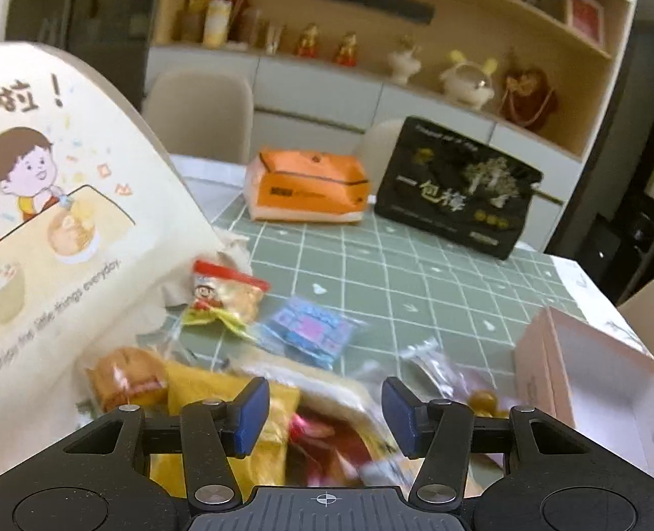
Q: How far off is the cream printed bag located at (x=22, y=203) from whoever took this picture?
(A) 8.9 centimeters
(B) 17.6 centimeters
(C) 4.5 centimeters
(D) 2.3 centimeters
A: B
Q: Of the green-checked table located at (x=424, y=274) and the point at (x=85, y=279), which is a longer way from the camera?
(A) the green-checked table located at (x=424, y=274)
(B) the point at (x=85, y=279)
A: A
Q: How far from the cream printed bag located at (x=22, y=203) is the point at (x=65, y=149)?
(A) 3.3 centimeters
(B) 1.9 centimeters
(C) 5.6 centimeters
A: C
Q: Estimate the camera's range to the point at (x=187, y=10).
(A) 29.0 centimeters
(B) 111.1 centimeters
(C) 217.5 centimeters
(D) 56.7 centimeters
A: B
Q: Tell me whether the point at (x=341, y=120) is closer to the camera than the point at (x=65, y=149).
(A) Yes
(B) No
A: B
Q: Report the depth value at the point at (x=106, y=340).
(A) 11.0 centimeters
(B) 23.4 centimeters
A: B
